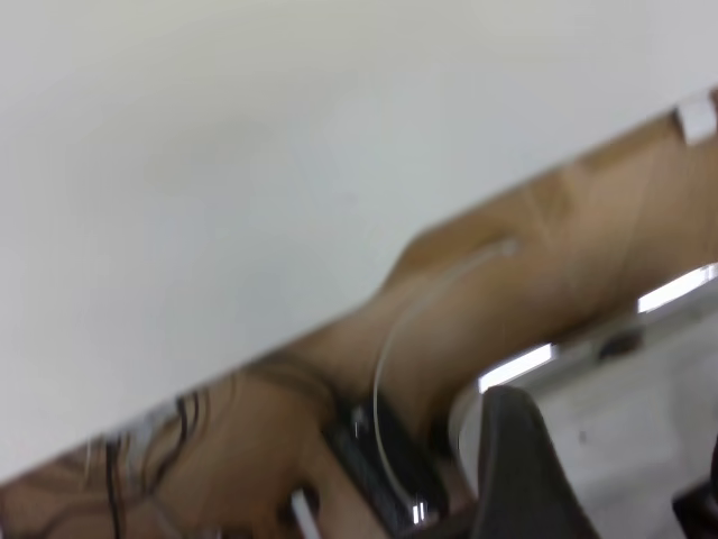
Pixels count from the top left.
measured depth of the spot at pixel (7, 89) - 405 mm.
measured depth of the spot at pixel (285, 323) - 411 mm.
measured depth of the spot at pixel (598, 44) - 423 mm.
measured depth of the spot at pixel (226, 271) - 410 mm.
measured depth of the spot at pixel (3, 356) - 403 mm.
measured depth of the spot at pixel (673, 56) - 425 mm.
